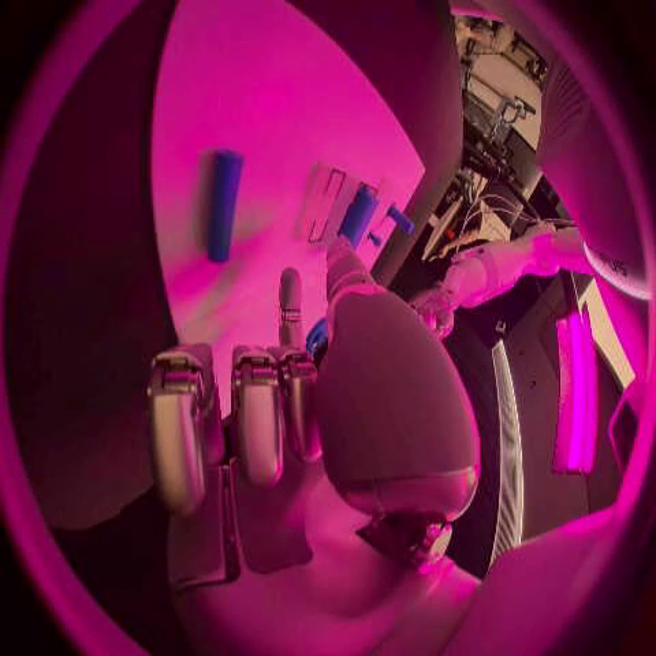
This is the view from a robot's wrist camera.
(1) From the camera's point of view, is the spot at pixel (302, 220) or the bar located at (223, 204) farther away? Reply in plain English.
Solution: I'd go with the spot at pixel (302, 220).
(2) Which is the more distant of the spot at pixel (246, 287) and the spot at pixel (235, 190)? Reply in plain English.
Solution: That's the spot at pixel (246, 287).
(3) Verify: the spot at pixel (345, 137) has smaller depth from the camera than the spot at pixel (450, 305). Yes or no?
Solution: yes
